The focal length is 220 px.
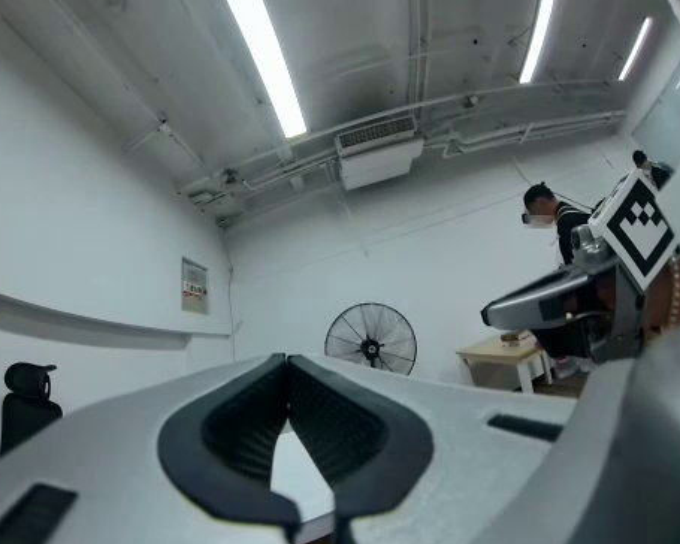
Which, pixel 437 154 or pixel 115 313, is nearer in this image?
pixel 115 313

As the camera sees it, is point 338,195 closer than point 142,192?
No

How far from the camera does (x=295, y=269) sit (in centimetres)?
284.8

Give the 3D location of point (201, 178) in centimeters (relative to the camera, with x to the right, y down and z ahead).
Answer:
(-148.6, -101.9, 200.4)

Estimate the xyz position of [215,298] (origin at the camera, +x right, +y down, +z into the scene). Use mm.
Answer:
(-1486, 350, 2461)

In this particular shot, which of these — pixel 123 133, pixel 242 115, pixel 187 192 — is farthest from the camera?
pixel 187 192

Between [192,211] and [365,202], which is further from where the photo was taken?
[365,202]

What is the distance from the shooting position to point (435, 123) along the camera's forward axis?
8.593 feet

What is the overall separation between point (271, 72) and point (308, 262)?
2.122 metres

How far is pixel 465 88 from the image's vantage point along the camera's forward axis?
2555 mm

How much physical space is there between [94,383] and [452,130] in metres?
4.338

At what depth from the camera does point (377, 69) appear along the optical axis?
1.909 m

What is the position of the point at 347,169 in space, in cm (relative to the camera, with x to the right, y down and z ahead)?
(12.1, -119.8, 251.5)

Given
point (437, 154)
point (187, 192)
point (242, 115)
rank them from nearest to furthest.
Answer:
1. point (242, 115)
2. point (187, 192)
3. point (437, 154)

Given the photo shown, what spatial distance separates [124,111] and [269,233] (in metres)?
2.275

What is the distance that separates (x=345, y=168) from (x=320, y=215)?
2.580ft

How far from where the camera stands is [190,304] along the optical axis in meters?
1.960

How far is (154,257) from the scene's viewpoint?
1557mm

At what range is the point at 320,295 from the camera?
2.740 meters

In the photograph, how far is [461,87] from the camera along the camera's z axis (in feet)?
8.264

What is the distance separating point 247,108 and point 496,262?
3357 mm

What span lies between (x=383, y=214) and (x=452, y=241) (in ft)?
3.070

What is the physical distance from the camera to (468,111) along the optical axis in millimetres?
2727
